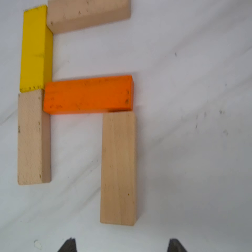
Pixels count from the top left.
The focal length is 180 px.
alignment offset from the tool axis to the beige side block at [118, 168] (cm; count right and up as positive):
[+0, +1]
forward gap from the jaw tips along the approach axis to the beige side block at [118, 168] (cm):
6
